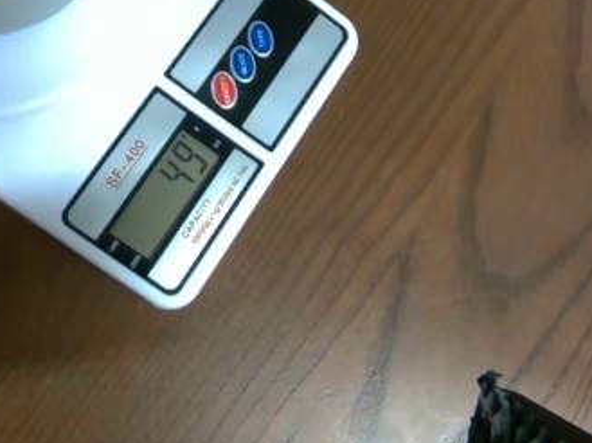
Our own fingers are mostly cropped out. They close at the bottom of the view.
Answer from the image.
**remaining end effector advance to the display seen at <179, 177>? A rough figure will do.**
0.15 m

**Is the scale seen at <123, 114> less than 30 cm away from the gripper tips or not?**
yes

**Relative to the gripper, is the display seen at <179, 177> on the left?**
yes

